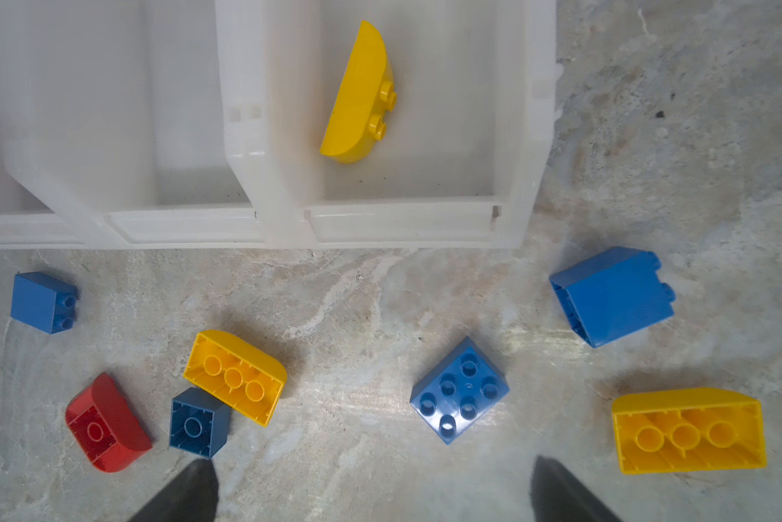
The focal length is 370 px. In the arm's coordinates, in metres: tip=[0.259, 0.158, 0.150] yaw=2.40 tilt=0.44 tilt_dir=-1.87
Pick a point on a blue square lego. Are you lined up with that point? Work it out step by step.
Blue square lego: pixel (460, 389)
Where the gripper would land: (428, 339)
Error right in the picture ≈ 0.020 m
Error up in the picture ≈ -0.021 m
Picture right, in the arm's axes = (cos(yaw), sin(yaw)) = (cos(2.40), sin(2.40)) = (-0.737, 0.675)
Picture up, in the arm's axes = (-sin(yaw), cos(yaw)) = (-0.675, -0.737)
Move = error right · picture right + error up · picture up = 0.020 · (-0.737, 0.675) + (-0.021) · (-0.675, -0.737) = (-0.001, 0.029) m
Goal = tip + move = (0.259, 0.158) + (-0.001, 0.029) = (0.258, 0.187) m
Distance to move = √((-0.001)² + 0.029²) = 0.029 m
Lined up (within 0.02 m)? 0.029 ≥ 0.02, so no
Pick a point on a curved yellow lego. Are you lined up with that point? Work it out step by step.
Curved yellow lego: pixel (360, 97)
Where the gripper would land: (428, 339)
Error right in the picture ≈ -0.033 m
Error up in the picture ≈ 0.124 m
Picture right, in the arm's axes = (cos(yaw), sin(yaw)) = (cos(2.40), sin(2.40)) = (-0.737, 0.675)
Picture up, in the arm's axes = (-sin(yaw), cos(yaw)) = (-0.675, -0.737)
Move = error right · picture right + error up · picture up = -0.033 · (-0.737, 0.675) + 0.124 · (-0.675, -0.737) = (-0.059, -0.114) m
Goal = tip + move = (0.259, 0.158) + (-0.059, -0.114) = (0.200, 0.044) m
Distance to move = √((-0.059)² + (-0.114)²) = 0.128 m
Lined up (within 0.02 m)? 0.128 ≥ 0.02, so no
